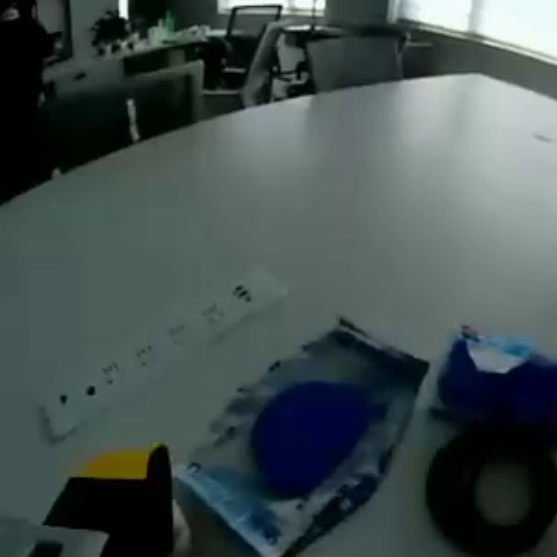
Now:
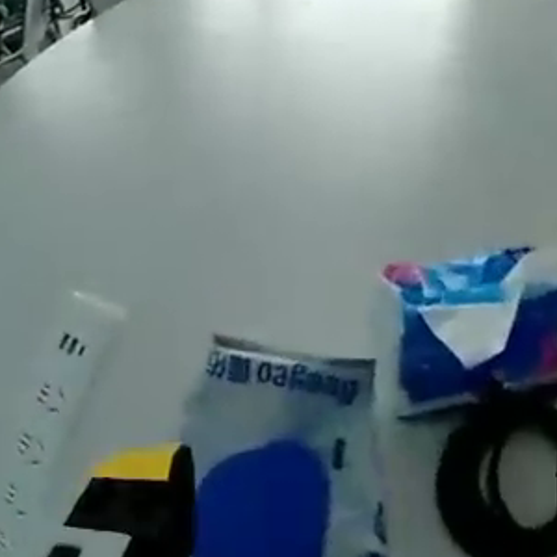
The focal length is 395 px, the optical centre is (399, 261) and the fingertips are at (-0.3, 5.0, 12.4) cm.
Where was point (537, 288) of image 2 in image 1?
[549, 362]
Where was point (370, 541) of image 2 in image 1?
[372, 469]
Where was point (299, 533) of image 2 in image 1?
[331, 443]
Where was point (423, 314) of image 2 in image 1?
[467, 345]
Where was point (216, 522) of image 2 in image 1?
[281, 414]
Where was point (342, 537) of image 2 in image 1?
[356, 459]
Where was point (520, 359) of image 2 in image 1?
[530, 403]
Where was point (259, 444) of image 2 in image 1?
[337, 382]
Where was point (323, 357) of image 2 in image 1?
[401, 351]
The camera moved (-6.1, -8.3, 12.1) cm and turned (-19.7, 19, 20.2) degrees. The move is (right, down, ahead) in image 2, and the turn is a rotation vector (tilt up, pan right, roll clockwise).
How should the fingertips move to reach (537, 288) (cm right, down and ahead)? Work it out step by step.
Match in image 1: (549, 362)
Lens distortion: too large to triangulate
Estimated depth ≈ 23.4 cm
Right of the camera ≈ 8.6 cm
Down from the camera ≈ 1.7 cm
From the fingertips = (right, down, depth) - fingertips = (8.6, 1.7, 23.4) - (-0.3, 5.0, 12.4) = (8.9, -3.3, 11.0) cm
If I closed now, would that point be between the fingertips? no
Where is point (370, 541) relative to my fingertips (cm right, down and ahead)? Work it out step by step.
Match in image 1: (372, 469)
Lens distortion: too large to triangulate
Estimated depth ≈ 18.6 cm
Right of the camera ≈ -1.7 cm
Down from the camera ≈ 16.2 cm
From the fingertips = (right, down, depth) - fingertips = (-1.7, 16.2, 18.6) - (-0.3, 5.0, 12.4) = (-1.4, 11.2, 6.2) cm
If I closed now, would that point be between the fingertips? no
